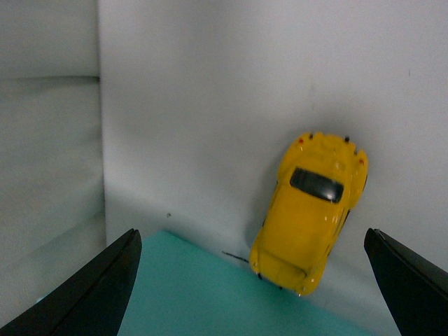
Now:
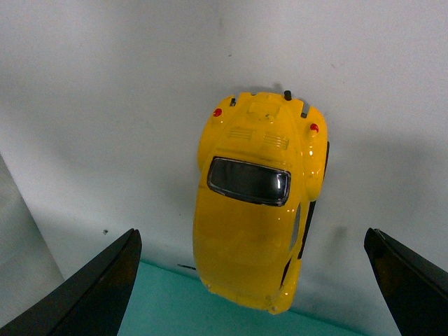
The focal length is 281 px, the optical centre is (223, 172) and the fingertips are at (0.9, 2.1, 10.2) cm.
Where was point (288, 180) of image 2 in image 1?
[342, 189]
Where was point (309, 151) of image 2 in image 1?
[356, 176]
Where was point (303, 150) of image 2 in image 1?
[352, 174]
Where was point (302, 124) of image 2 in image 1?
[354, 158]
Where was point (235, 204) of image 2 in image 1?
[306, 198]
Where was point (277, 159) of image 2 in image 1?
[337, 175]
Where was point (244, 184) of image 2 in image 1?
[313, 187]
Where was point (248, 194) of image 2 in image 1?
[315, 193]
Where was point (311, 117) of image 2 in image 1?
[360, 155]
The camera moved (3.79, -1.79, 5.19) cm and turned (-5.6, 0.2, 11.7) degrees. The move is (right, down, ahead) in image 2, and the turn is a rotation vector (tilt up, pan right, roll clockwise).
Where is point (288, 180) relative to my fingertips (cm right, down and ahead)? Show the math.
Match in image 1: (342, 189)
Lens distortion: small
Without the rotation = (342, 189) rotated by (5.6, -0.2, -11.7) degrees = (339, 137)
Shift in x = 339 - 288 = 51 px
Pixels from centre = 339 - 223 = 116 px
Depth = (focal length * move right - pixels from centre * move ahead) / shift = (281 * 3.79 - 116 * 5.19) / 51 = (1064.99 - 602.04) / 51 = 462.95 / 51 = 9.1 cm
Right of the camera = (x - centre x) * depth / focal length = (288 - 223) * 9.1 / 281 = 2.1 cm
Down from the camera = (y - centre y) * depth / focal length = (180 - 172) * 9.1 / 281 = 0.3 cm
Offset = (right, down, depth) - fingertips = (2.1, 0.3, 9.1) - (0.9, 2.1, 10.2) = (1.2, -1.8, -1.1) cm
Would the fingertips close on that exact spot? no
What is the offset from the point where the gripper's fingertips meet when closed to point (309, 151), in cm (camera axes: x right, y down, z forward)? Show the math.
Match in image 1: (356, 176)
Lens distortion: small
Without the rotation = (356, 176) rotated by (5.6, -0.2, -11.7) degrees = (351, 121)
Shift in x = 351 - 309 = 42 px
Pixels from centre = 351 - 223 = 128 px
Depth = (focal length * move right - pixels from centre * move ahead) / shift = (281 * 3.79 - 128 * 5.19) / 42 = (1064.99 - 664.32) / 42 = 400.67 / 42 = 9.5 cm
Right of the camera = (x - centre x) * depth / focal length = (309 - 223) * 9.5 / 281 = 2.9 cm
Down from the camera = (y - centre y) * depth / focal length = (151 - 172) * 9.5 / 281 = -0.7 cm
Offset = (right, down, depth) - fingertips = (2.9, -0.7, 9.5) - (0.9, 2.1, 10.2) = (2.0, -2.8, -0.7) cm
Would the fingertips close on that exact spot? no
